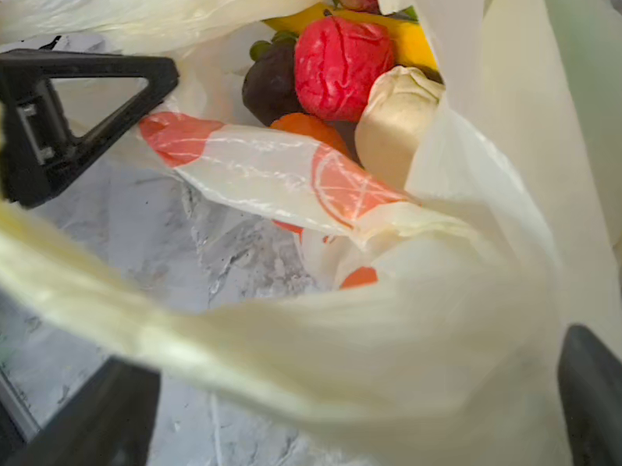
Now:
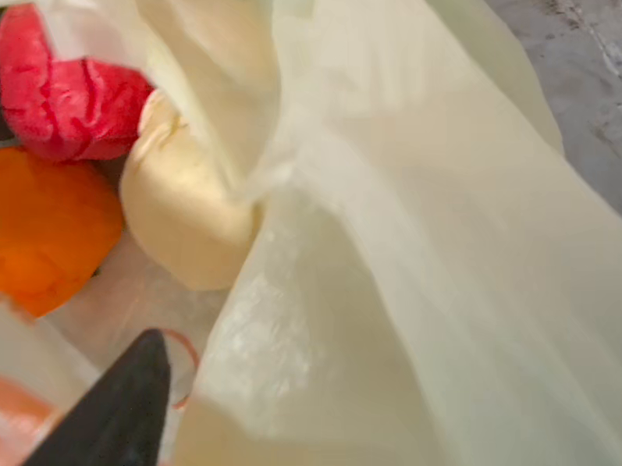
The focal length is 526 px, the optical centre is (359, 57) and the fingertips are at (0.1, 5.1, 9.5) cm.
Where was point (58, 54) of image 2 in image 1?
[332, 38]
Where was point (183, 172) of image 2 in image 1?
[393, 115]
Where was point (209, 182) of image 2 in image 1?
[407, 119]
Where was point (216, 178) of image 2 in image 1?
[412, 114]
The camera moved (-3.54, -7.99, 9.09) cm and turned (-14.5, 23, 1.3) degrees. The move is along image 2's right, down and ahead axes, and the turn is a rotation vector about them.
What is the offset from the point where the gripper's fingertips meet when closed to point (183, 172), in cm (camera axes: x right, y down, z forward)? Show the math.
In image 1: (393, 115)
Lens distortion: small
Without the rotation = (393, 115) rotated by (14.5, -23, -1.3) degrees = (173, -20)
Parallax in y = -20 − 172 = -192 px
Pixels from centre = -20 − 57 = -77 px
Depth = (focal length × move down − pixels from centre × move ahead) / parallax = (526 × (-7.99) − (-77) × 9.09) / (-192) = (-4202.74 − (-699.93)) / (-192) = -3502.81 / (-192) = 18.2 cm
Right of the camera ≈ -6.1 cm
Down from the camera ≈ 3.7 cm
From the fingertips = (right, down, depth) − fingertips = (-6.1, 3.7, 18.2) − (0.1, 5.1, 9.5) = (-6.2, -1.4, 8.7) cm
Is that point where the fingertips would close? no
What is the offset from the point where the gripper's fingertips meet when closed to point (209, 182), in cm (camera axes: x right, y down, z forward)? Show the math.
In image 1: (407, 119)
Lens distortion: small
Without the rotation = (407, 119) rotated by (14.5, -23, -1.3) degrees = (189, -16)
Parallax in y = -16 − 182 = -198 px
Pixels from centre = -16 − 57 = -73 px
Depth = (focal length × move down − pixels from centre × move ahead) / parallax = (526 × (-7.99) − (-73) × 9.09) / (-198) = (-4202.74 − (-663.57)) / (-198) = -3539.17 / (-198) = 17.9 cm
Right of the camera ≈ -5.1 cm
Down from the camera ≈ 4.0 cm
From the fingertips = (right, down, depth) − fingertips = (-5.1, 4.0, 17.9) − (0.1, 5.1, 9.5) = (-5.2, -1.1, 8.4) cm
Is that point where the fingertips would close? no
